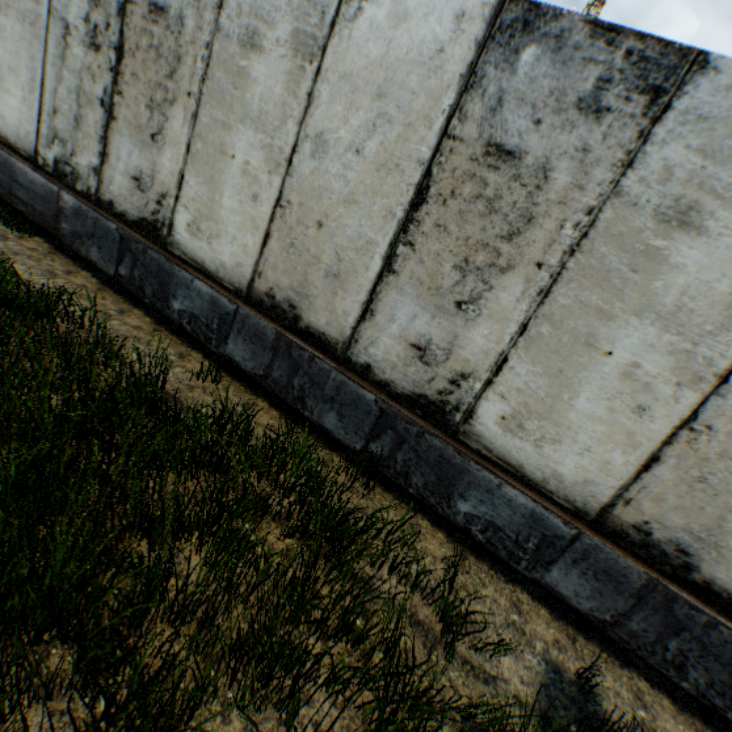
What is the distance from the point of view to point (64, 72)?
475cm

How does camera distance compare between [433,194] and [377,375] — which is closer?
[433,194]

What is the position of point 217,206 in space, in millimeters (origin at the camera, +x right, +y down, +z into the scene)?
(-1509, -1605, 4212)

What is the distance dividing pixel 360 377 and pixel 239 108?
2730mm

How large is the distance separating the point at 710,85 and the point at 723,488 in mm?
2523

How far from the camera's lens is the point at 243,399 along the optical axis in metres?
4.31

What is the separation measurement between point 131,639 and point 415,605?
72.3 inches

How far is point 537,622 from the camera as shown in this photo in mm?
3386

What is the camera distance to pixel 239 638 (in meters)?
2.07

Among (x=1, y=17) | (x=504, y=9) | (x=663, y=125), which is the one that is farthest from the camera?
(x=1, y=17)

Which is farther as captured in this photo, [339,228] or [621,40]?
[339,228]

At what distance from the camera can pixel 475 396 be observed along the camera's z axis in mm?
3480

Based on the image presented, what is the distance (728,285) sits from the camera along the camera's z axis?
8.76 feet

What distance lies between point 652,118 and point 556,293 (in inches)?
45.6

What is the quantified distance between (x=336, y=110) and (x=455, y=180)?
120 cm

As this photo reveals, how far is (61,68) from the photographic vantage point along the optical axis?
15.6 ft

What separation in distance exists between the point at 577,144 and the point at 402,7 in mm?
1668

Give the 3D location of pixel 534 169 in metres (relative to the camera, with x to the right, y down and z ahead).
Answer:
(1.17, -1.37, 2.98)

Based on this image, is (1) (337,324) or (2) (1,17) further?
(2) (1,17)

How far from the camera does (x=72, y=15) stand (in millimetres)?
4525

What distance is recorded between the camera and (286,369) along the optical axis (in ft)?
13.8

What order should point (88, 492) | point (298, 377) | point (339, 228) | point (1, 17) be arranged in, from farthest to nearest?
1. point (1, 17)
2. point (298, 377)
3. point (339, 228)
4. point (88, 492)

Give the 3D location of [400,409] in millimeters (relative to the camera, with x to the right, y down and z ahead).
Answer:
(304, 395, 3754)
